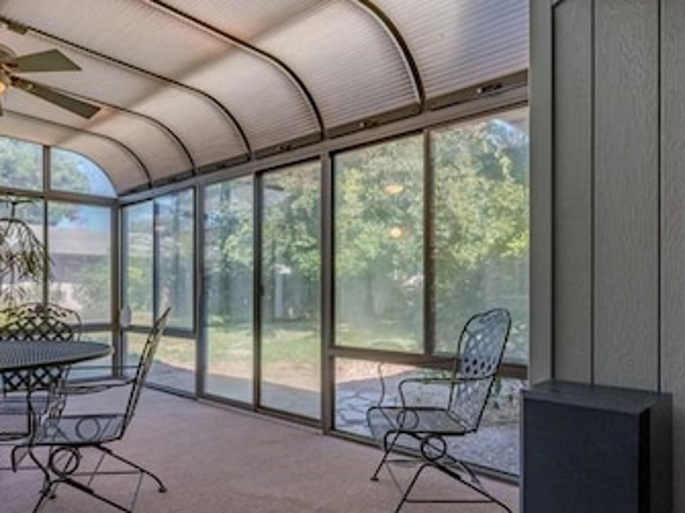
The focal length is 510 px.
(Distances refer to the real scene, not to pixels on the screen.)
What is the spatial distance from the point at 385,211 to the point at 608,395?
214cm

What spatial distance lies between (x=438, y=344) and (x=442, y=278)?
436mm

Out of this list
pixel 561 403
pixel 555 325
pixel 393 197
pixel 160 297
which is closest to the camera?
pixel 561 403

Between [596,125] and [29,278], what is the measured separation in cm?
526

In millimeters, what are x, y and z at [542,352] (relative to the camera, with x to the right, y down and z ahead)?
(851, 432, 2378)

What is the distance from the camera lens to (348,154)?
415 centimetres

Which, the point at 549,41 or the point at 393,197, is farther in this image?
the point at 393,197

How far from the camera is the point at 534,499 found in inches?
78.1

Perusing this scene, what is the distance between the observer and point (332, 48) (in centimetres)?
354

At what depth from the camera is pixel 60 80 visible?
3.92 metres

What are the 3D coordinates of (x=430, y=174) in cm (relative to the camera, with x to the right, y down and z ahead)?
(56, -54, 364)

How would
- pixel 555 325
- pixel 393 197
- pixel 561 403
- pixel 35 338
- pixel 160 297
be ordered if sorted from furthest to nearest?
pixel 160 297
pixel 393 197
pixel 35 338
pixel 555 325
pixel 561 403

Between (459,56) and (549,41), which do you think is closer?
(549,41)

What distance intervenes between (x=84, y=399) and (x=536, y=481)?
14.6 feet

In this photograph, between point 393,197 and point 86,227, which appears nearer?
point 393,197

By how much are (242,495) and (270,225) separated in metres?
2.52

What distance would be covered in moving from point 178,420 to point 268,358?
95cm

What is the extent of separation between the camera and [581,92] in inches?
93.7

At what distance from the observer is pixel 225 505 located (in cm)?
250

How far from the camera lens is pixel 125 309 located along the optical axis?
590 cm

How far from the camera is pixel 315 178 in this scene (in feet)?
14.3

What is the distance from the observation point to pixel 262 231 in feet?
15.3

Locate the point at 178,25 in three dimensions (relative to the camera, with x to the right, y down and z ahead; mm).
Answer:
(-1062, -1458, 3231)
